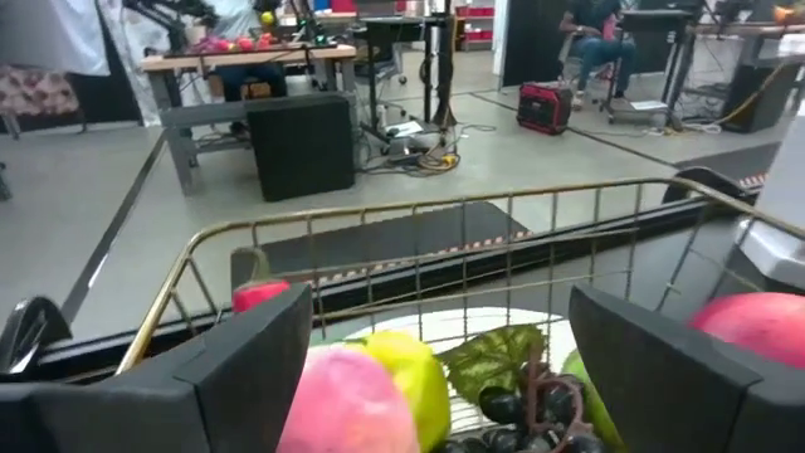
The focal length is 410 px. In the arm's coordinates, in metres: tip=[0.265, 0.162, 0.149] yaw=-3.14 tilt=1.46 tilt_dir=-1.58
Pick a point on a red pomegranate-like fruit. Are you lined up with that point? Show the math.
Red pomegranate-like fruit: pixel (756, 320)
Where the gripper would land, going straight down: below the picture
Offset right in the picture ≈ 0.123 m
Offset up in the picture ≈ 0.032 m
Picture right, in the arm's axes = (cos(yaw), sin(yaw)) = (cos(-3.14), sin(-3.14)) = (-1.000, -0.002)
Picture up, in the arm's axes = (-sin(yaw), cos(yaw)) = (0.002, -1.000)
Move = offset right × picture right + offset up × picture up = 0.123 × (-1.000, -0.002) + 0.032 × (0.002, -1.000) = (-0.123, -0.032) m
New position = tip + move = (0.265, 0.162) + (-0.123, -0.032) = (0.142, 0.130) m
Length of the move = √((-0.123)² + (-0.032)²) = 0.127 m
Lined up (within 0.02 m)? 0.127 ≥ 0.02, so no
